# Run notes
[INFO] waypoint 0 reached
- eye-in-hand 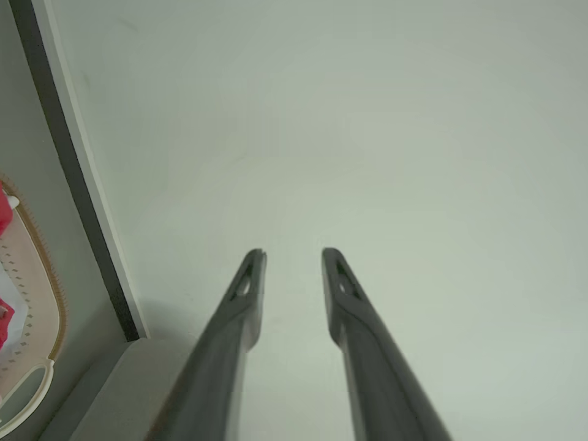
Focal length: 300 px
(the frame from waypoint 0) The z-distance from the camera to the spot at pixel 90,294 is 68.5 cm.
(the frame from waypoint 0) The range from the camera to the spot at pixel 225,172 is 58.6 cm.
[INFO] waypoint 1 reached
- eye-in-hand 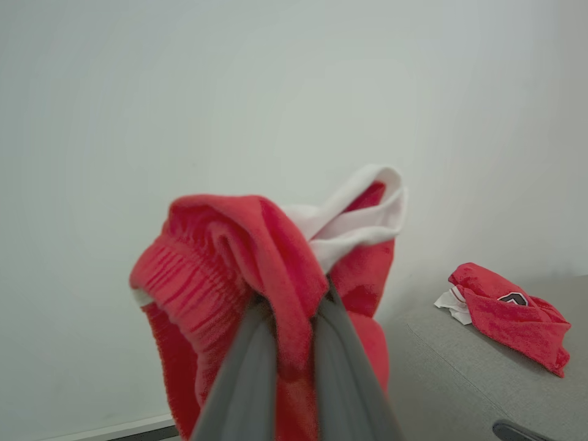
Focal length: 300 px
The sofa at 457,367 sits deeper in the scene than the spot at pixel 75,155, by 7.6 cm.
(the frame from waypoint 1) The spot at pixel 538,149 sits 81.9 cm from the camera.
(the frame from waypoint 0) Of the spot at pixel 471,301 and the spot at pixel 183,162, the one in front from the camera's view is the spot at pixel 183,162.
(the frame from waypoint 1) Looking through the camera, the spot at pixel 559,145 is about 85.3 cm away.
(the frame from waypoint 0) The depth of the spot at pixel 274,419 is 100.7 cm.
